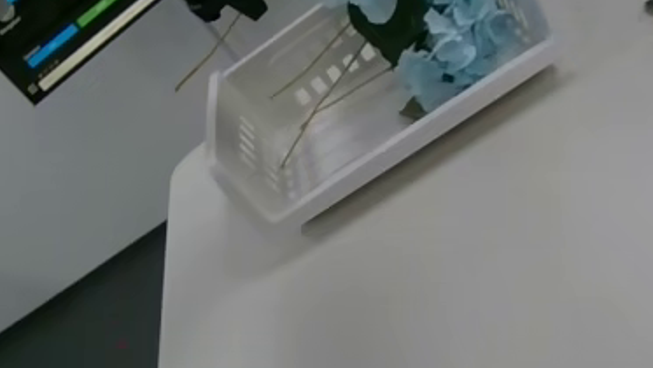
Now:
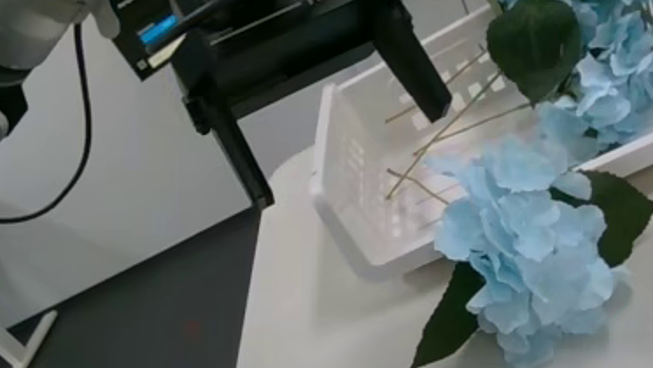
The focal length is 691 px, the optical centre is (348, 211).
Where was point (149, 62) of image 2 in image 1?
[40, 85]
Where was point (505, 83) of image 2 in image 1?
[372, 52]
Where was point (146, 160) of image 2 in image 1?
[49, 189]
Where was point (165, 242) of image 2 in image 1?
[80, 270]
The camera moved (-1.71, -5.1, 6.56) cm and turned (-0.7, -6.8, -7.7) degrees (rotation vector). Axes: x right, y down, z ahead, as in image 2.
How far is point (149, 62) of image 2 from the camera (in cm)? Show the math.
In image 1: (40, 85)
Lens distortion: small
With the camera's turn undone = (40, 85) rotated by (0.7, 6.8, 7.7) degrees = (152, 49)
Disparity in y = 49 - 62 = -13 px
Pixels from centre = 49 - 211 = -162 px
Depth = (focal length × move down - pixels from centre × move ahead) / disparity = (691 × (-5.1) - (-162) × 6.56) / (-13) = (-3524.1 - (-1062.72)) / (-13) = -2461.38 / (-13) = 189.3 cm
